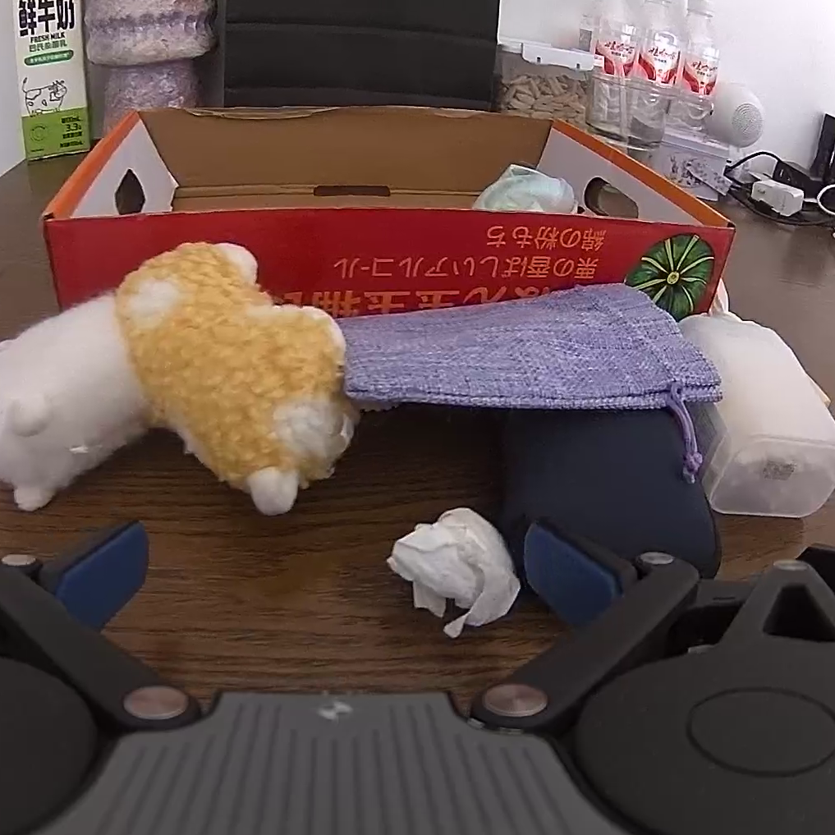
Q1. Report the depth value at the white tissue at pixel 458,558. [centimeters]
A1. About 15.4 cm

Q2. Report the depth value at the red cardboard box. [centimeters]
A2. About 22.8 cm

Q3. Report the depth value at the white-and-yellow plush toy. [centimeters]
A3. About 17.7 cm

